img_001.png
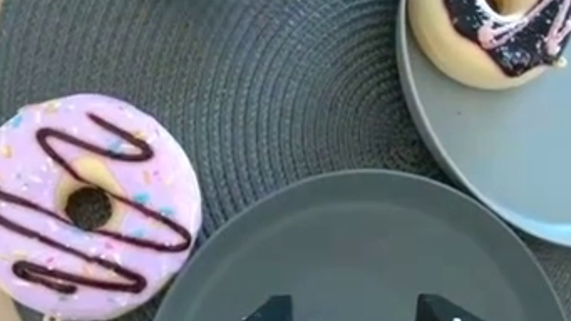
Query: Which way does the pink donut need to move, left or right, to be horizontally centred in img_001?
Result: right
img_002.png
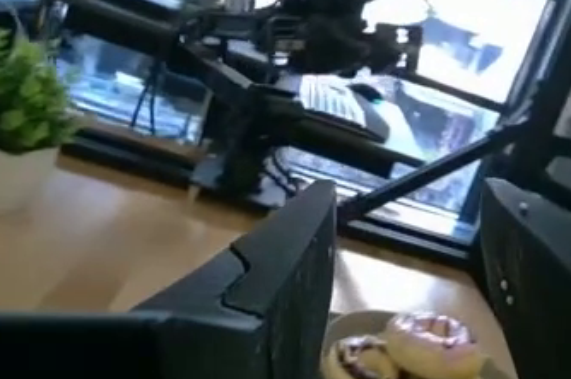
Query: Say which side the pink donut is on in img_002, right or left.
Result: right
